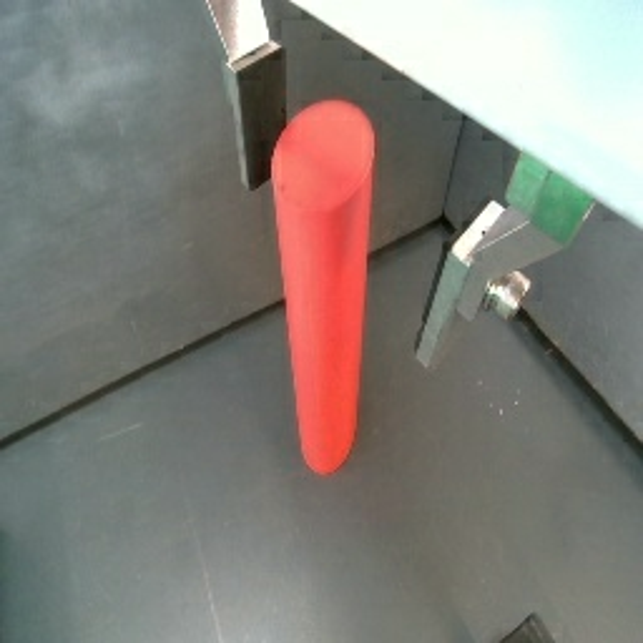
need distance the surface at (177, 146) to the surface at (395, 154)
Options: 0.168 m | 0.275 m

0.168 m

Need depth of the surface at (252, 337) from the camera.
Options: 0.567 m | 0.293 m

0.293 m

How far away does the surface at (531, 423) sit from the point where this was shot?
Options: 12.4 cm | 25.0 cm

25.0 cm

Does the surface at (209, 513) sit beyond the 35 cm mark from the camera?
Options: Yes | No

No

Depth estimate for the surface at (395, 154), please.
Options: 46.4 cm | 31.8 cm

31.8 cm

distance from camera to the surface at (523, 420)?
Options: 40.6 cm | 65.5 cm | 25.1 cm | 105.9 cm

25.1 cm

